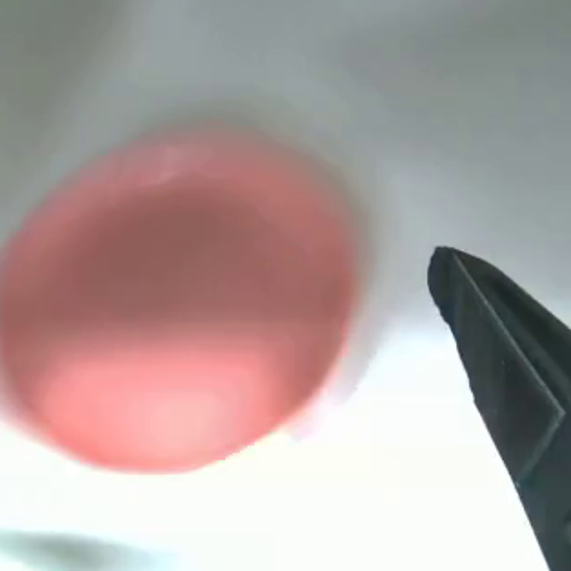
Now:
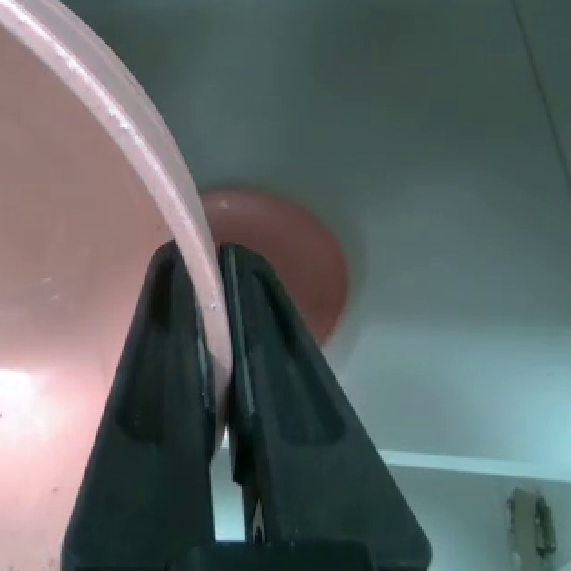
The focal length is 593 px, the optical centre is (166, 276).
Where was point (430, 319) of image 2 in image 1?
hidden
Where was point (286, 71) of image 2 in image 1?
out of view
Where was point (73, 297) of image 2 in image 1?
out of view
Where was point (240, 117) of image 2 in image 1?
[196, 50]
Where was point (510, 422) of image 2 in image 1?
out of view
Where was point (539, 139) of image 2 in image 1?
out of view
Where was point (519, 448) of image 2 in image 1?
out of view
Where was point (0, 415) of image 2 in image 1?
out of view
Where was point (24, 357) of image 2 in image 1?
out of view
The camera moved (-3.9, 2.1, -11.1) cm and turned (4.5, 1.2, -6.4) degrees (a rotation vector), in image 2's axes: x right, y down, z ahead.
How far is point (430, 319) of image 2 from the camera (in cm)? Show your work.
Same point in image 1: hidden, so can't triangulate
Depth by eye: about 35.4 cm
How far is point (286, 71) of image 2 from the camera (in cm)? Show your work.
Same point in image 1: out of view, so can't triangulate
Depth by eye: about 55.5 cm
